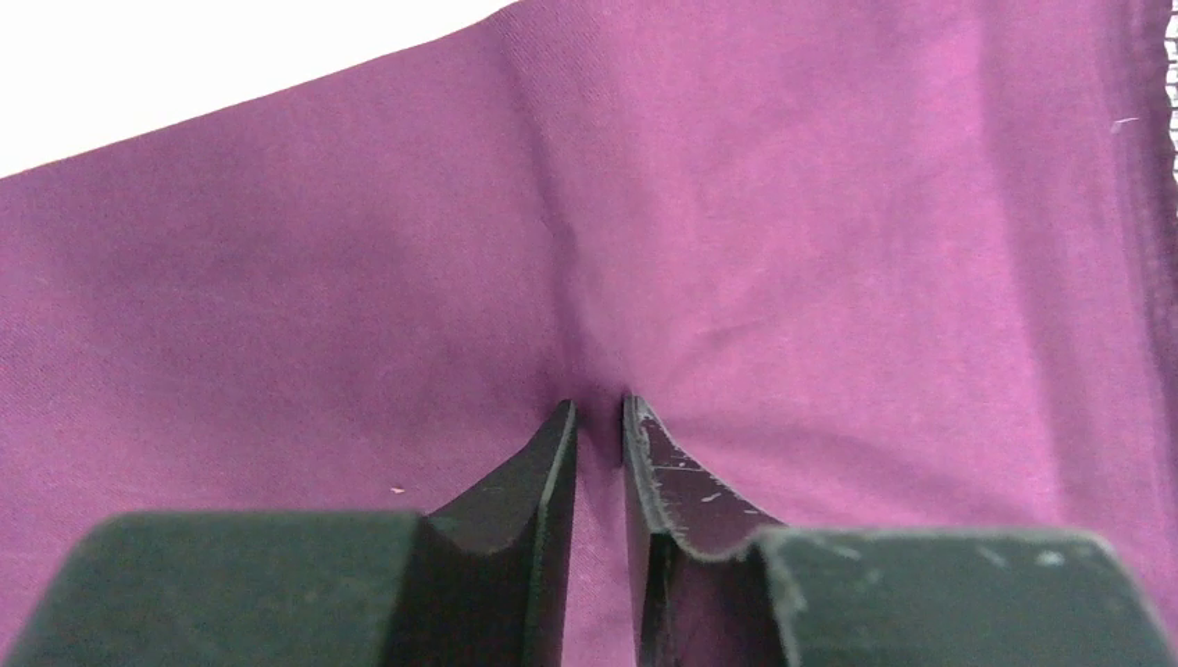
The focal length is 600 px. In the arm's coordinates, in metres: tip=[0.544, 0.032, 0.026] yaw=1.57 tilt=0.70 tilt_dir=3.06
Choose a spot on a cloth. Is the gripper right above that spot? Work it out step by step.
Cloth: pixel (795, 216)
Where the gripper would land: (599, 411)
Gap right in the picture ≈ 0.048 m
Gap up in the picture ≈ 0.048 m
Picture right, in the arm's axes = (cos(yaw), sin(yaw)) = (cos(1.57), sin(1.57)) = (0.001, 1.000)
Picture up, in the arm's axes = (-sin(yaw), cos(yaw)) = (-1.000, 0.001)
Move = gap right * picture right + gap up * picture up = 0.048 * (0.001, 1.000) + 0.048 * (-1.000, 0.001) = (-0.048, 0.048) m
New position = tip + move = (0.544, 0.032) + (-0.048, 0.048) = (0.496, 0.080) m
Length of the move = sqrt((-0.048)^2 + 0.048^2) = 0.068 m
Lined up (within 0.02 m)? 0.068 >= 0.02, so no
